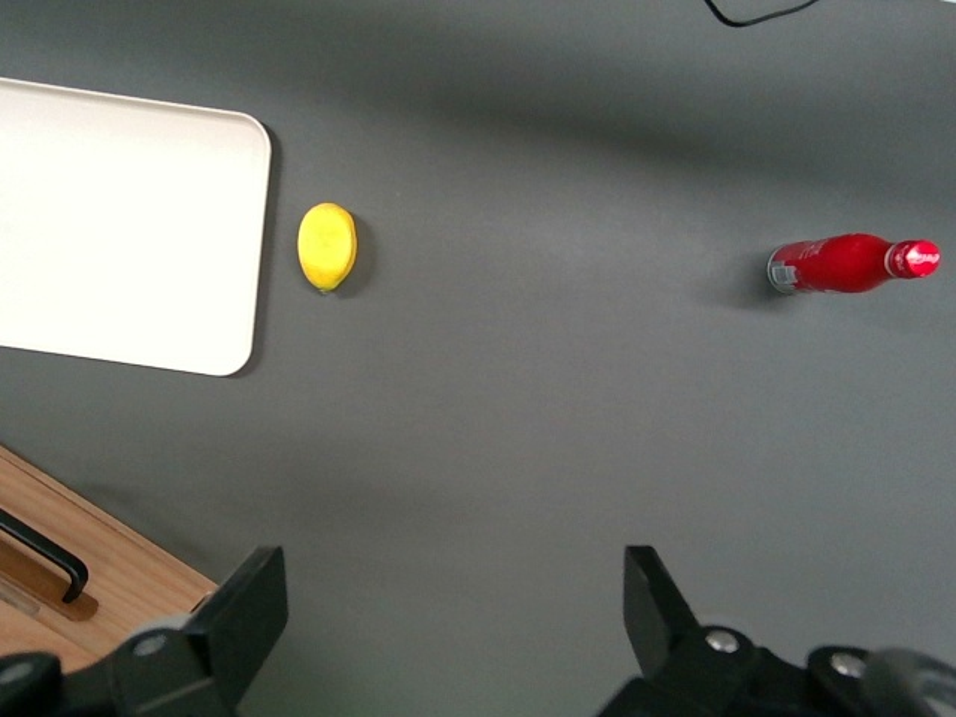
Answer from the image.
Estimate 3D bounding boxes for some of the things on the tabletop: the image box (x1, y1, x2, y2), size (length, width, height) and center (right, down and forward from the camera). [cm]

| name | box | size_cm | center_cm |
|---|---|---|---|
| red bottle | [768, 233, 940, 294] | [4.7, 4.1, 19.4] | [32.0, -8.5, 51.6] |

